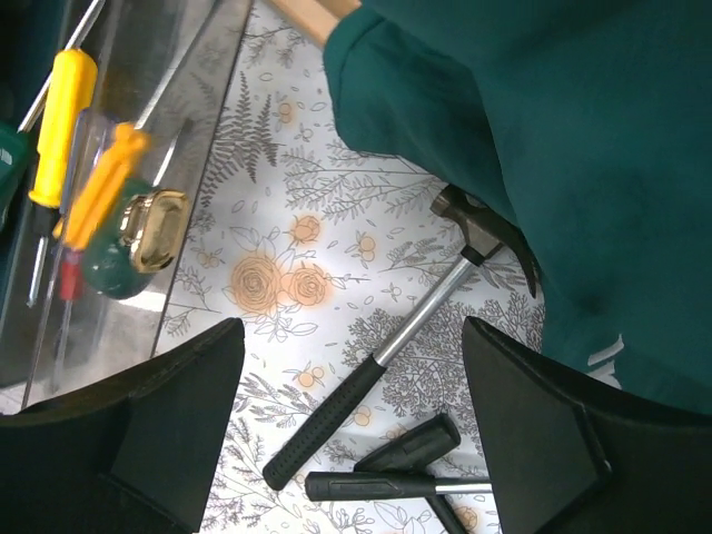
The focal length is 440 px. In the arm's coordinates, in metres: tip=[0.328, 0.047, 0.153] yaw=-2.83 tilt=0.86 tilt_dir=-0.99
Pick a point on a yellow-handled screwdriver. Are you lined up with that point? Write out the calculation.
Yellow-handled screwdriver: at (72, 82)
Going straight down, the gripper lands at: (417, 290)
Gap right in the image ≈ -0.162 m
Gap up in the image ≈ 0.112 m
Image right, in the arm's axes = (cos(yaw), sin(yaw)) = (cos(-2.83), sin(-2.83)) = (-0.952, -0.307)
Image up, in the arm's axes = (-sin(yaw), cos(yaw)) = (0.307, -0.952)
Move = gap right * image right + gap up * image up = -0.162 * (-0.952, -0.307) + 0.112 * (0.307, -0.952) = (0.189, -0.057) m
New position = tip + move = (0.328, 0.047) + (0.189, -0.057) = (0.517, -0.010) m
Distance to move = sqrt(0.189^2 + (-0.057)^2) = 0.197 m
Lined up (within 0.02 m)? 0.197 >= 0.02, so no
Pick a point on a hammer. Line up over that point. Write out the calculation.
Hammer: at (487, 233)
Going straight down, the gripper lands at: (417, 290)
Gap right in the image ≈ 0.043 m
Gap up in the image ≈ 0.036 m
Image right, in the arm's axes = (cos(yaw), sin(yaw)) = (cos(-2.83), sin(-2.83)) = (-0.952, -0.307)
Image up, in the arm's axes = (-sin(yaw), cos(yaw)) = (0.307, -0.952)
Move = gap right * image right + gap up * image up = 0.043 * (-0.952, -0.307) + 0.036 * (0.307, -0.952) = (-0.030, -0.047) m
New position = tip + move = (0.328, 0.047) + (-0.030, -0.047) = (0.298, 0.000) m
Distance to move = sqrt((-0.030)^2 + (-0.047)^2) = 0.056 m
Lined up already (within 0.02 m)? 0.056 >= 0.02, so no
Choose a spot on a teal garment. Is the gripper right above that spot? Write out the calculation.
Teal garment: at (461, 94)
Going straight down, the gripper lands at: (417, 290)
Gap right in the image ≈ 0.030 m
Gap up in the image ≈ 0.104 m
Image right, in the arm's axes = (cos(yaw), sin(yaw)) = (cos(-2.83), sin(-2.83)) = (-0.952, -0.307)
Image up, in the arm's axes = (-sin(yaw), cos(yaw)) = (0.307, -0.952)
Move = gap right * image right + gap up * image up = 0.030 * (-0.952, -0.307) + 0.104 * (0.307, -0.952) = (0.003, -0.108) m
New position = tip + move = (0.328, 0.047) + (0.003, -0.108) = (0.331, -0.061) m
Distance to move = sqrt(0.003^2 + (-0.108)^2) = 0.108 m
Lined up (within 0.02 m)? 0.108 >= 0.02, so no
